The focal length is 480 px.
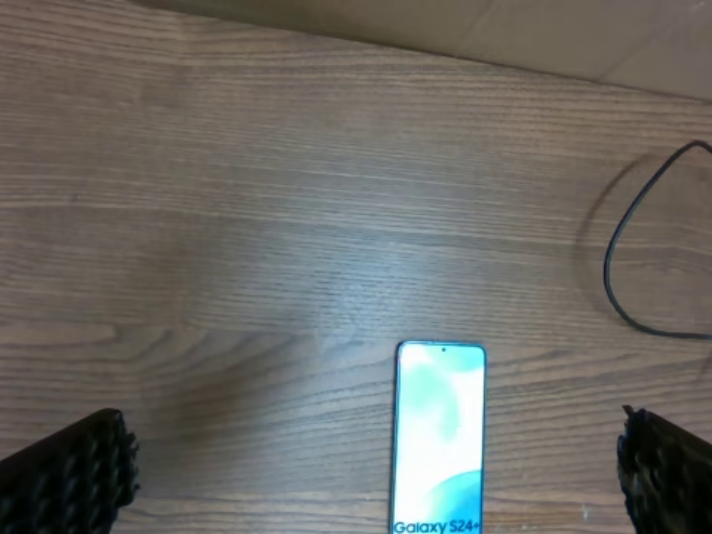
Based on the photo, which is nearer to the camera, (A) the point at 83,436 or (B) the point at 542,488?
(A) the point at 83,436

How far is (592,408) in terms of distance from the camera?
1.380ft

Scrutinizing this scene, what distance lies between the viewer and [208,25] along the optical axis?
1.295 ft

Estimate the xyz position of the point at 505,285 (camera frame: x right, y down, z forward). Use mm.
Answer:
(130, 16, 418)

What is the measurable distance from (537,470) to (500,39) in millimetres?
369

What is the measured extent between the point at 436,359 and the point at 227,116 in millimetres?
259

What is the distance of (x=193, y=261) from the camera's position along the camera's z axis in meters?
0.37

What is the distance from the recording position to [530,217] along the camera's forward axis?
42.9cm

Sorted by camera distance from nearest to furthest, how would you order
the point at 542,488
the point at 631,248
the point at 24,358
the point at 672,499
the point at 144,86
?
the point at 672,499
the point at 24,358
the point at 144,86
the point at 542,488
the point at 631,248

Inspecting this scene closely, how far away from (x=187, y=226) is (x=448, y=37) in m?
0.27

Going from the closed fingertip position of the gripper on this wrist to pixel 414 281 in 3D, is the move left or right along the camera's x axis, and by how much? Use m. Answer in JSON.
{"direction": "right", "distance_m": 0.049}

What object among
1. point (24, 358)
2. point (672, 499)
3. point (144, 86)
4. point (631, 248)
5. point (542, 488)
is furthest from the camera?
point (631, 248)

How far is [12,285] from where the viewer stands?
0.35 meters

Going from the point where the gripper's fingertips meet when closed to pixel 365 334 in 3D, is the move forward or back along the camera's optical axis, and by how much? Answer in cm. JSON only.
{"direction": "forward", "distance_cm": 29.6}

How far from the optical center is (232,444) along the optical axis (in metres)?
0.36

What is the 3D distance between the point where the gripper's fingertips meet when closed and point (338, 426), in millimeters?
299

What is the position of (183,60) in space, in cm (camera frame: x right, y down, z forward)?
(-13.9, -16.6, 38.8)

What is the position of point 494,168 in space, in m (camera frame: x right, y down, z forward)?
(0.124, -0.088, 0.428)

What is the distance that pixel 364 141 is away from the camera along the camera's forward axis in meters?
0.41

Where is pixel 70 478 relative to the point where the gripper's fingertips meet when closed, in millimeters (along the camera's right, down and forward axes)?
(-48, 1, -16)

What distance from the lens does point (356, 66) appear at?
1.359 ft

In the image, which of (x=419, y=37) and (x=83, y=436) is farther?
(x=419, y=37)

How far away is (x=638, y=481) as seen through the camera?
0.278 ft

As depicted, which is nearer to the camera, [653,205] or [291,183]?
[291,183]

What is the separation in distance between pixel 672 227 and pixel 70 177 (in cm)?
52.8

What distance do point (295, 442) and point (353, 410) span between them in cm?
5.1

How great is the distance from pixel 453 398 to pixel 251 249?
0.20m
